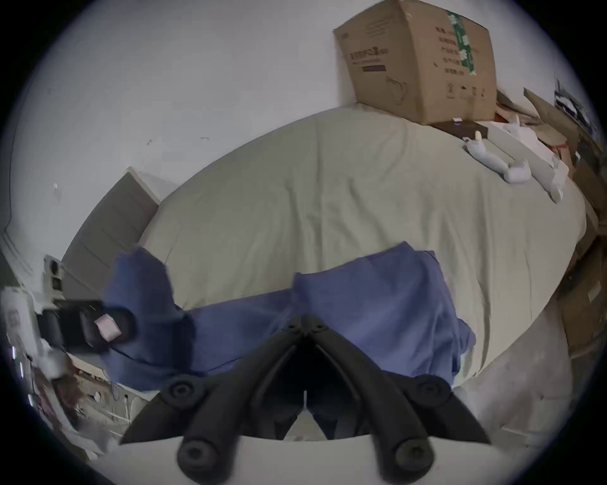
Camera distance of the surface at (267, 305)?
9.4 inches
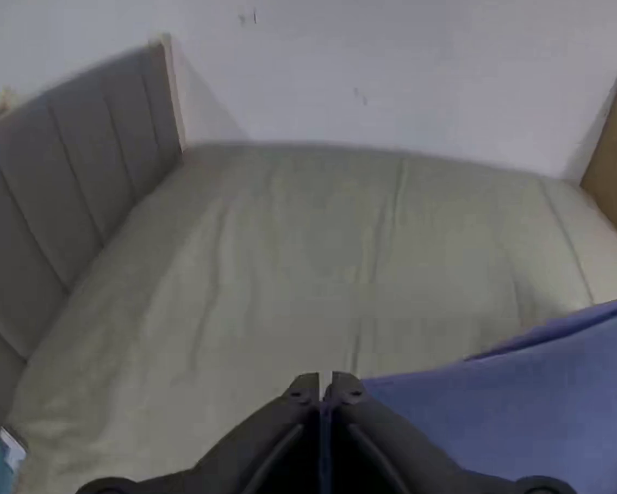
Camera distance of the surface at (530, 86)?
28.3 inches
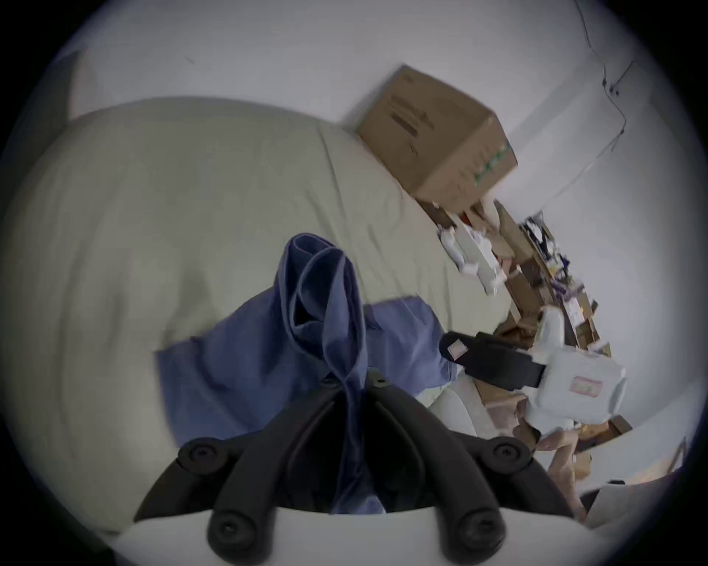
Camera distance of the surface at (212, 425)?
5.3 inches
